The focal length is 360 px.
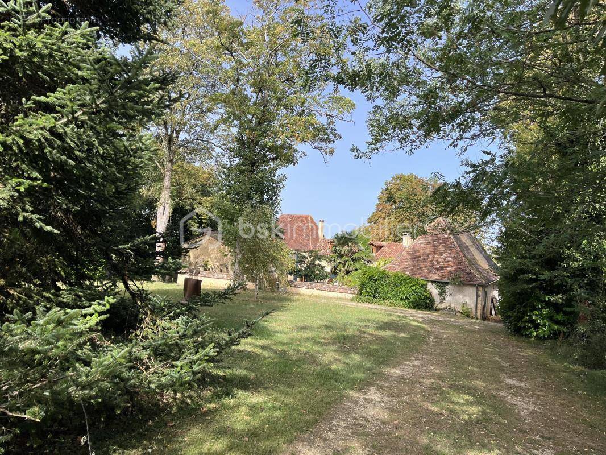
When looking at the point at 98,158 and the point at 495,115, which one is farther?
the point at 495,115

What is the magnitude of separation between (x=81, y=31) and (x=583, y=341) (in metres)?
13.5

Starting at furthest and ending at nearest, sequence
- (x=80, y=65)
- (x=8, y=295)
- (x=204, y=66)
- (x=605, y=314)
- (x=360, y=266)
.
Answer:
(x=360, y=266)
(x=204, y=66)
(x=605, y=314)
(x=8, y=295)
(x=80, y=65)

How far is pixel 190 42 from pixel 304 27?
772 inches

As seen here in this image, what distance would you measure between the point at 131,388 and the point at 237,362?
383 centimetres

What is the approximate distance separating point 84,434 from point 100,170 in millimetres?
3102

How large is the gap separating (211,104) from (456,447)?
2484cm

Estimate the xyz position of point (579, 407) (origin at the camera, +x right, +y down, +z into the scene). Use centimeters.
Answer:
(520, 338, 673)

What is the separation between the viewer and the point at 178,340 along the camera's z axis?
14.4 ft

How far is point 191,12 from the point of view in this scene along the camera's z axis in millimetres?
22875

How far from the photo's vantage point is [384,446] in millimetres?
4621

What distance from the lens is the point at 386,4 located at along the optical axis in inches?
214

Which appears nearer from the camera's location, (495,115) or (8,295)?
(8,295)

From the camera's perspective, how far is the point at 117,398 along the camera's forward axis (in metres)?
3.69

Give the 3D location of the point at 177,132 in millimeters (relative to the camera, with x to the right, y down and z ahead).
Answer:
(-9250, -6953, 26297)

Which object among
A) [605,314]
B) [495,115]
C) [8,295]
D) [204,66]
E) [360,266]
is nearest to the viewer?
[8,295]

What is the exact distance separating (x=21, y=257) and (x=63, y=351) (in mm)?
2315

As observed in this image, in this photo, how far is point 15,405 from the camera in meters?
2.71

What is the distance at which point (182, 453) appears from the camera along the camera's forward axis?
159 inches

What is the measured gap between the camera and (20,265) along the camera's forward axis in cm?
429

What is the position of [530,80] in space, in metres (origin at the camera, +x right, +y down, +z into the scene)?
(3.22, -2.09, 5.08)

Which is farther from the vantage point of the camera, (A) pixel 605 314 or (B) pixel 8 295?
(A) pixel 605 314

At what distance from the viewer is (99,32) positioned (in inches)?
220
